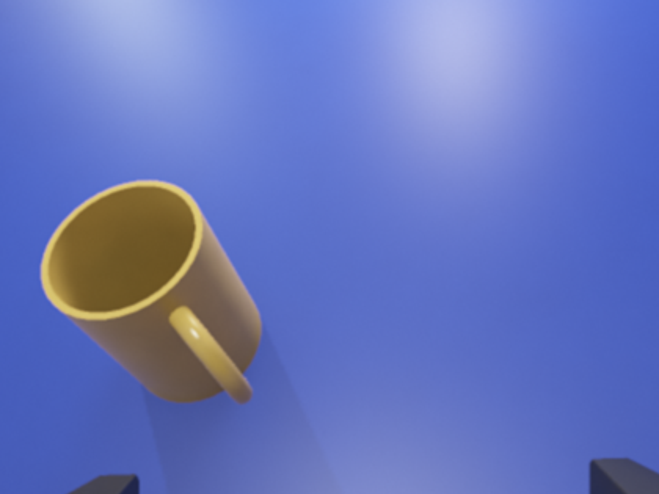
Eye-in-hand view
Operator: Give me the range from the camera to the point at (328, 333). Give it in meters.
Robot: About 0.369 m.
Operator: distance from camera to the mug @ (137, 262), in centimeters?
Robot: About 36.3 cm.
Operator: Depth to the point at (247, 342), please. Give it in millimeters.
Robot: Estimated at 356 mm.
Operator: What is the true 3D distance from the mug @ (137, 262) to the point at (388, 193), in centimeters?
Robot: Best guess: 16.2 cm.
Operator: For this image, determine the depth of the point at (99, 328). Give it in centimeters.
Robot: Depth: 28.7 cm.
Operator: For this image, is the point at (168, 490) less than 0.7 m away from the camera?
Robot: yes
